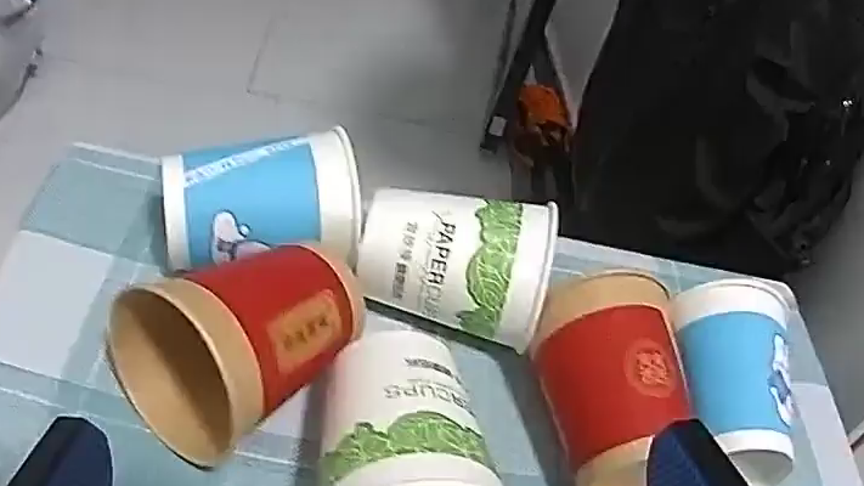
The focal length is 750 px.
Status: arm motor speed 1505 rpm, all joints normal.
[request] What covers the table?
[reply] A pale blue and white checked cloth covers it.
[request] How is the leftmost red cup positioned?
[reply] Tipped on its side
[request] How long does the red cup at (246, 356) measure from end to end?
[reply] 93 mm, roughly.
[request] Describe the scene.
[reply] Several patterned paper cups are grouped on a checked cloth, some lying on their sides. Behind them are a pale tiled floor and a large black item that looks like a bag. Two dark gripper tips show at the bottom edge.
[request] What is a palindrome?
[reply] It is a word or phrase that reads the same forwards and backwards.
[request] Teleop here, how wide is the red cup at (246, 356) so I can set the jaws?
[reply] The red cup at (246, 356): about 56 mm.
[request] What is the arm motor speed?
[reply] 1505 rpm
